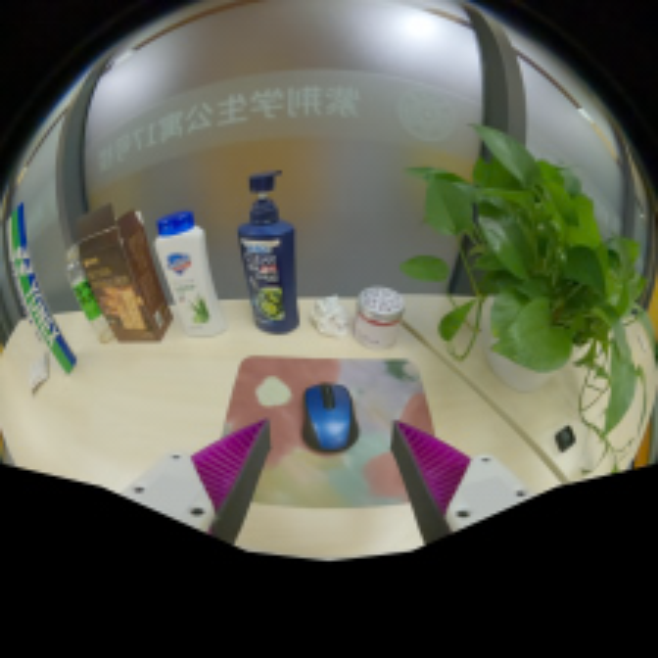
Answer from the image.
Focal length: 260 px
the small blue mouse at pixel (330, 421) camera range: 25.8 centimetres
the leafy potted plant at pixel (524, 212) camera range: 19.3 centimetres
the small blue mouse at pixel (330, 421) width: 5.0 centimetres
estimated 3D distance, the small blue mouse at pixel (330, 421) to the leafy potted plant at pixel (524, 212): 31.2 centimetres
